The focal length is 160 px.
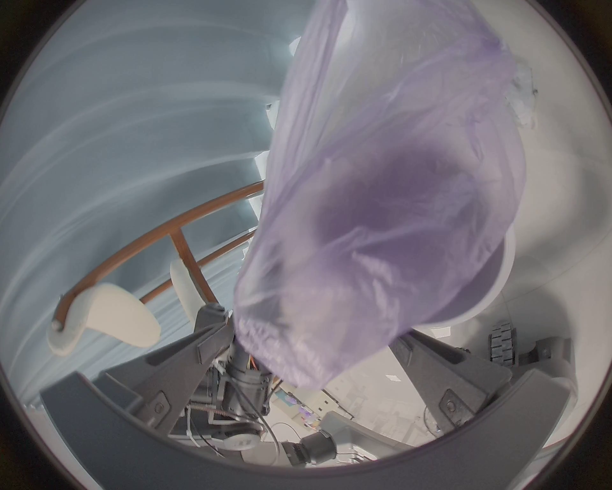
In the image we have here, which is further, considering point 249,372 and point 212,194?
point 212,194

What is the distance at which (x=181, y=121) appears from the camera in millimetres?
266

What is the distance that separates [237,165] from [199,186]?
16.1cm

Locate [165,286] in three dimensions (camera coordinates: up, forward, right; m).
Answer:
(-0.149, 0.479, -0.507)

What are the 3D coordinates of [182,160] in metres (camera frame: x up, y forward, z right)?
(0.189, 0.292, -0.275)

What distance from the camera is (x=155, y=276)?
47.6cm

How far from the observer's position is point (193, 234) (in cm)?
57.6

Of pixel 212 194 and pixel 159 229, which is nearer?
pixel 159 229

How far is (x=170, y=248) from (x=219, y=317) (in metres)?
0.56

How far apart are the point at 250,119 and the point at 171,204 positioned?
1.124 ft

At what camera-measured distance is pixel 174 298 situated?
791mm

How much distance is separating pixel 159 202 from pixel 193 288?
1.051 ft

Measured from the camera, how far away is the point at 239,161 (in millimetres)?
539

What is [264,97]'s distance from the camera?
1.013ft

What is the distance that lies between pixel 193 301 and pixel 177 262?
11.8cm

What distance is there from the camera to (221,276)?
43.71 inches

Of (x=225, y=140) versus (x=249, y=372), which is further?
(x=225, y=140)

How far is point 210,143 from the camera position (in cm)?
33.2

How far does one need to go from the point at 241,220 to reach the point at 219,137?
40.6 centimetres

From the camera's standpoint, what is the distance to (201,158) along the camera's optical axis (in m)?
0.33

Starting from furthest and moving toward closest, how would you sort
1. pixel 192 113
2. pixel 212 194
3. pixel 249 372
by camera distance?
pixel 212 194 → pixel 192 113 → pixel 249 372

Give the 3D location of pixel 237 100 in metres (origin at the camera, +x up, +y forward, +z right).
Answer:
(0.358, 0.309, -0.167)

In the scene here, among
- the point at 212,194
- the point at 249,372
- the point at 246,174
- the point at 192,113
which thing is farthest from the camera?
the point at 246,174
